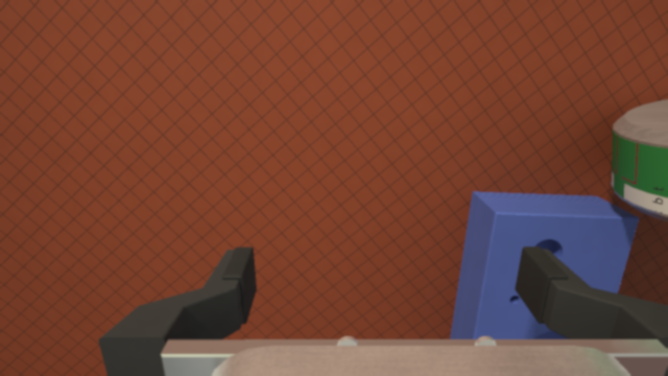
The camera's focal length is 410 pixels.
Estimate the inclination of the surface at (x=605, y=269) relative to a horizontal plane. 0 deg
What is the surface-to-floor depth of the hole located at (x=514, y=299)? 0.4 centimeters
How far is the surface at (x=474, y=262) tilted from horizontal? 90 deg
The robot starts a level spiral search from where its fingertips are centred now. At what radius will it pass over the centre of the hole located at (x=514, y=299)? 7.1 centimeters
